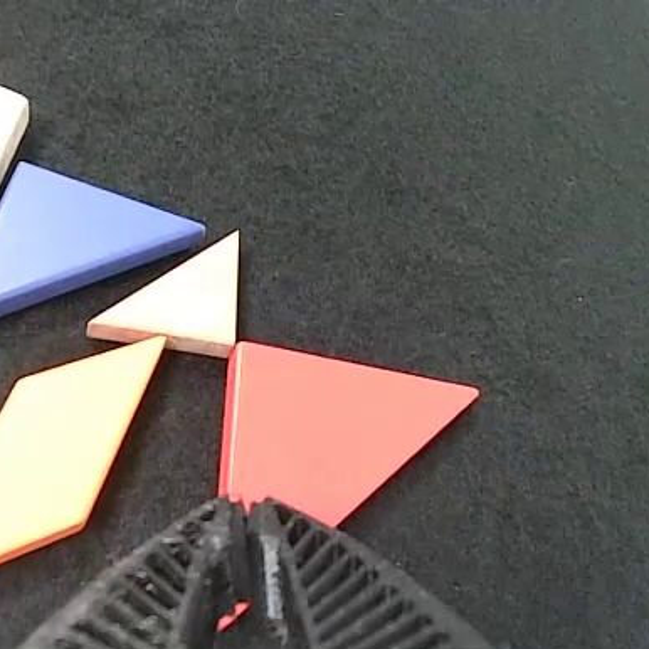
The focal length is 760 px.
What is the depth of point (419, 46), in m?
0.252
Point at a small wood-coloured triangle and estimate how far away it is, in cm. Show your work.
Position in the image: (184, 305)
Edge pixels: (158, 277), (207, 356)
Span in the image = sqrt((207 - 158)**2 + (356 - 277)**2) = 93 px
Actual span ~ 2.2 cm
Distance = focal length * actual span / span in the image = 760 * 2.2 / 93 = 18.0 cm
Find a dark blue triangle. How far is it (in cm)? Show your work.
Position in the image: (58, 246)
Edge pixels: (34, 165), (79, 288)
Span in the image = sqrt((79 - 34)**2 + (288 - 165)**2) = 131 px
Actual span ~ 3.2 cm
Distance = focal length * actual span / span in the image = 760 * 3.2 / 131 = 18.6 cm
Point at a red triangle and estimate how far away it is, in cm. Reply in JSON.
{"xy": [316, 427], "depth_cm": 17.9}
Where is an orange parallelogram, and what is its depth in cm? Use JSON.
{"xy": [41, 463], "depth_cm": 15.7}
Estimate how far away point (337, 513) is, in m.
0.173
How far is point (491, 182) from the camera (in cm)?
24.0
